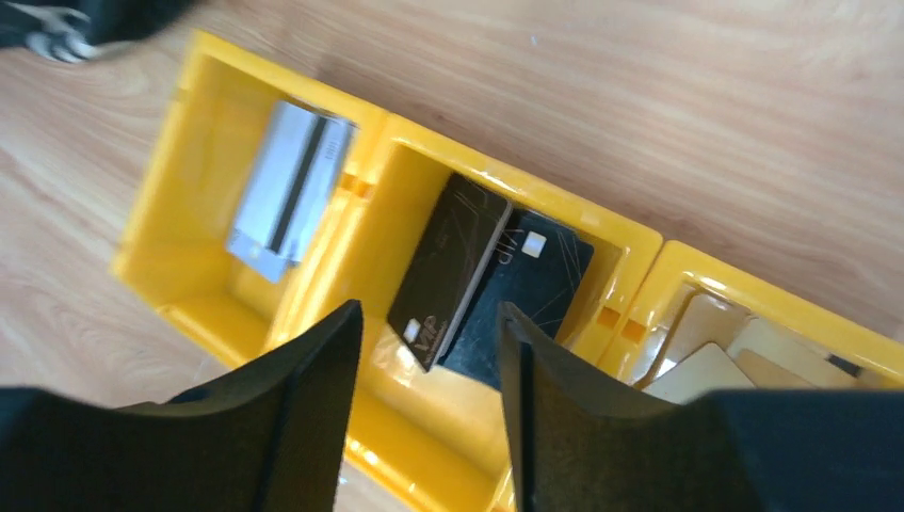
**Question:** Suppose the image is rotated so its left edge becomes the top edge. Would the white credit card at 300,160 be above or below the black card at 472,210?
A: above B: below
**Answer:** A

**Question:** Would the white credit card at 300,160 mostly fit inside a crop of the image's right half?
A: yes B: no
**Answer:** B

